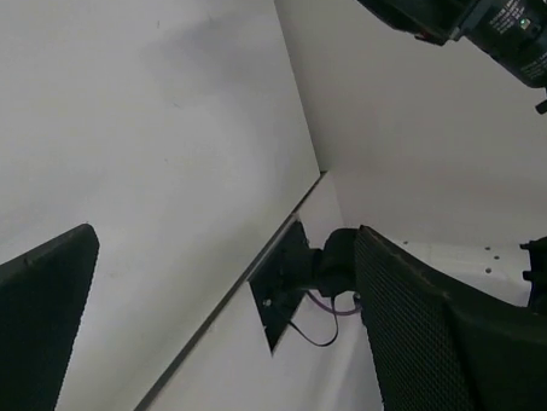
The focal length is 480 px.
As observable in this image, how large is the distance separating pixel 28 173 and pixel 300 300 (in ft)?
1.722

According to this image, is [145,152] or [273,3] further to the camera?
[273,3]

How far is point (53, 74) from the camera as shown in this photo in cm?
40.2

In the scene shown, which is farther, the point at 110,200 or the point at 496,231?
the point at 496,231

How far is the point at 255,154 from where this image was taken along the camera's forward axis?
0.719 meters

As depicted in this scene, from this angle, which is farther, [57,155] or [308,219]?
[308,219]

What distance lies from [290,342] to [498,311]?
701 millimetres

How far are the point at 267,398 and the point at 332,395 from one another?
254mm

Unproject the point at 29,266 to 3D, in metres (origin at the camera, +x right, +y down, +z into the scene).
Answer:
(-0.055, 0.014, 0.103)

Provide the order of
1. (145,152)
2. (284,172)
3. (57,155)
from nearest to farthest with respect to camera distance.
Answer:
(57,155), (145,152), (284,172)

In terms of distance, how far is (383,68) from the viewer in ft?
2.746

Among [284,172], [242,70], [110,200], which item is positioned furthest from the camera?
[284,172]

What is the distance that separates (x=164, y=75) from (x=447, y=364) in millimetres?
516

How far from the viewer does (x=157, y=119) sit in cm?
52.4

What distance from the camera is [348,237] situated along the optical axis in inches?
27.19

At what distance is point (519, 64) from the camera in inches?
16.07

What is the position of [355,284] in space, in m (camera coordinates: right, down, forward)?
(0.113, 0.109, 0.673)

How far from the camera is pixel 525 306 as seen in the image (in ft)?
1.905

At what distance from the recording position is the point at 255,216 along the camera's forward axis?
702 mm

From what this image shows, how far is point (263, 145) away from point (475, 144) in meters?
0.378

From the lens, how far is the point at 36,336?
0.106 m

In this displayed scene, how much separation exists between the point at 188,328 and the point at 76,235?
43.5 centimetres

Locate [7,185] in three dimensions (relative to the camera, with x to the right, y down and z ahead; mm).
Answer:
(-209, -15, 358)
